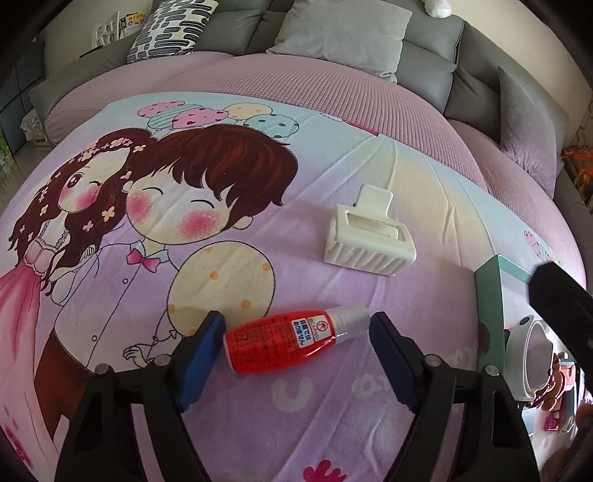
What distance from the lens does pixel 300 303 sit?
12.5cm

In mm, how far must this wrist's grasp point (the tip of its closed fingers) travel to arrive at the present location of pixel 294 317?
26

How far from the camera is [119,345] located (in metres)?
0.09

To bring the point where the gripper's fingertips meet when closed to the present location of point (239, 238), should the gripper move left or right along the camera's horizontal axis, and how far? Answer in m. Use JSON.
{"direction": "left", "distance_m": 0.035}

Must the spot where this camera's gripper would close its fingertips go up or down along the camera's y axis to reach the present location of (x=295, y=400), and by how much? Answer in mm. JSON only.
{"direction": "down", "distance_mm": 38}

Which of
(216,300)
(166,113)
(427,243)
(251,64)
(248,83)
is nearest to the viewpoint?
(216,300)

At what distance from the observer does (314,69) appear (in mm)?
397

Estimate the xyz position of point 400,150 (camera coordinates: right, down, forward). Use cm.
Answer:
(12.7, -12.7, 23.4)

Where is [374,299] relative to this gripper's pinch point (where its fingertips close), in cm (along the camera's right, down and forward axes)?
(4.8, -0.8, 0.1)

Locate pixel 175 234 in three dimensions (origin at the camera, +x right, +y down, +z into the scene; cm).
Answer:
(-7.8, -1.4, 13.4)

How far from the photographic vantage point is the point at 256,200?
153 mm

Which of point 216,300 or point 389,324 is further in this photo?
point 216,300

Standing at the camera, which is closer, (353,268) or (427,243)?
(353,268)

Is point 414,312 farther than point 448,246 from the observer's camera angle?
No

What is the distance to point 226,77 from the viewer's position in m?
0.32

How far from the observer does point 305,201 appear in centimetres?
15.9

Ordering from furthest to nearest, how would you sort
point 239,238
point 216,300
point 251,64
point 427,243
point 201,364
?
1. point 251,64
2. point 427,243
3. point 239,238
4. point 216,300
5. point 201,364

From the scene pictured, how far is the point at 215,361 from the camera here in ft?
0.33

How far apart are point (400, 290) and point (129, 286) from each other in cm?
17.2

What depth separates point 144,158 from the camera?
0.16 meters

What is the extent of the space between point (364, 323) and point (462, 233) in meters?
0.15

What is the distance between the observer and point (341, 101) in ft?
1.01

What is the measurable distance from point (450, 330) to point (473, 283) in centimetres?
5.6

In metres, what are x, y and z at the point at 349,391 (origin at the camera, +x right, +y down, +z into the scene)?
(0.029, 0.072, 0.103)

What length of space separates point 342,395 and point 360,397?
11 millimetres

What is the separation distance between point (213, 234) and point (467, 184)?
1.039 feet

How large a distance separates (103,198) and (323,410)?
216 mm
